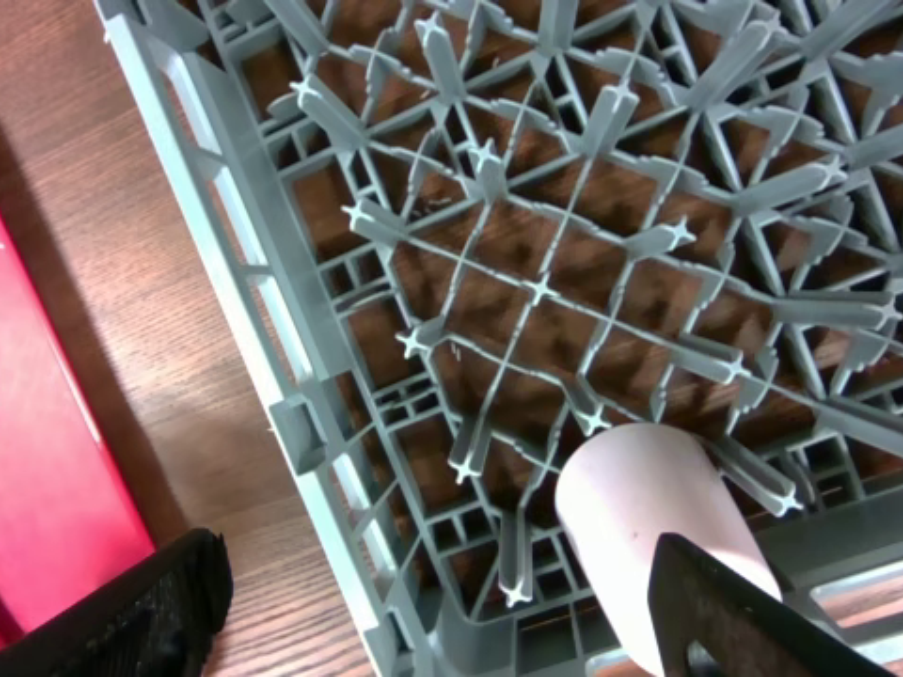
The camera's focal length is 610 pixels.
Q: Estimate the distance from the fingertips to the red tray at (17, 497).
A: about 37.9 cm
